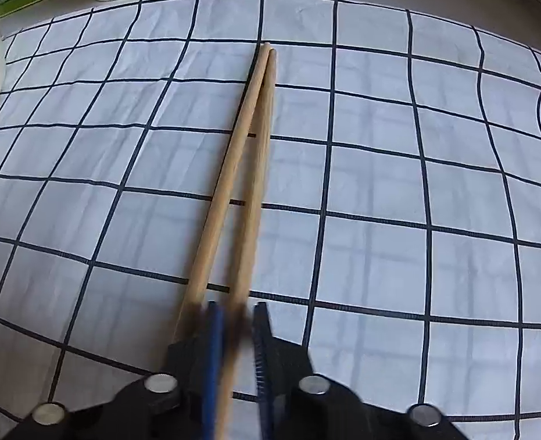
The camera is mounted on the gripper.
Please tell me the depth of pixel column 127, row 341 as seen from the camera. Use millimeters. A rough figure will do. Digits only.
125
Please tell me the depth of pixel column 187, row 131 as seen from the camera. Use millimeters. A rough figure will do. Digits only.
175
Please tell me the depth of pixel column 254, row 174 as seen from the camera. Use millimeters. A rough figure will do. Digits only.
159
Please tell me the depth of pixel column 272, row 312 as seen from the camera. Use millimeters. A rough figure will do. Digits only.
131
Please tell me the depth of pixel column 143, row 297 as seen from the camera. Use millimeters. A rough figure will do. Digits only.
134
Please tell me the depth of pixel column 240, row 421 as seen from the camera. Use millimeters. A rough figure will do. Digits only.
111
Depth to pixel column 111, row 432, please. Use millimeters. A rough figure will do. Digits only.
57
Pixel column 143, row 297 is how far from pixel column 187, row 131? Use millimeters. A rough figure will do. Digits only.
87
